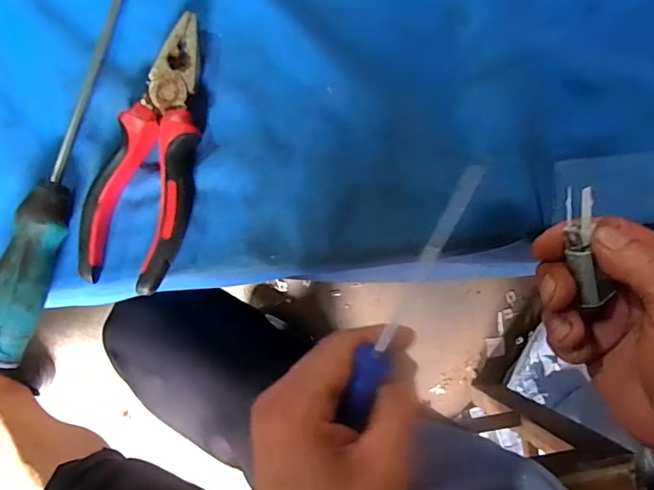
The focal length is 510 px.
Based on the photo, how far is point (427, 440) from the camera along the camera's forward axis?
0.367m

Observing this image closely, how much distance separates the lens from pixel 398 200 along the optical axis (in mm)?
302

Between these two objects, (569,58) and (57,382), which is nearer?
(569,58)

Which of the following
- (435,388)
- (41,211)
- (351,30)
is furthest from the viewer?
(435,388)

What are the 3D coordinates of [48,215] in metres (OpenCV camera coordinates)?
(-0.158, -0.015, 0.292)

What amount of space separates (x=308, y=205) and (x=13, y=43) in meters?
0.204

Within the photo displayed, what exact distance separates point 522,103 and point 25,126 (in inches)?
11.61

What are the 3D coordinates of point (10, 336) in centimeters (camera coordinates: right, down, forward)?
(-17.6, 5.2, 27.9)

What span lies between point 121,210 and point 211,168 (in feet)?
0.198

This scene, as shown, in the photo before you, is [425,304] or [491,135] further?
[425,304]

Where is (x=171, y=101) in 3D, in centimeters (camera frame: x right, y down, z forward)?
(-8.8, -8.0, 30.2)

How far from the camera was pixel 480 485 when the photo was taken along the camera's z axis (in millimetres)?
354

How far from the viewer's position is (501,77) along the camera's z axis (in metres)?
0.314

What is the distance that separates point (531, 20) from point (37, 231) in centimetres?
30.8

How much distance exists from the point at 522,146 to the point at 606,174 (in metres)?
0.052

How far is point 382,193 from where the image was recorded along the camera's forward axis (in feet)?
0.996

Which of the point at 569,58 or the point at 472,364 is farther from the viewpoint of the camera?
the point at 472,364

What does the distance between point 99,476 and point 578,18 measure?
64.5 cm

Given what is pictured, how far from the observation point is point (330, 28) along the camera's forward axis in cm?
32.0

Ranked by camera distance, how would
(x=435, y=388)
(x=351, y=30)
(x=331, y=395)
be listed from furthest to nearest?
(x=435, y=388) > (x=351, y=30) > (x=331, y=395)

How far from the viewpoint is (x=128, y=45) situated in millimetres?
321

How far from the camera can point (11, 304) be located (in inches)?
10.90

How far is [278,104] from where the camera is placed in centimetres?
31.7
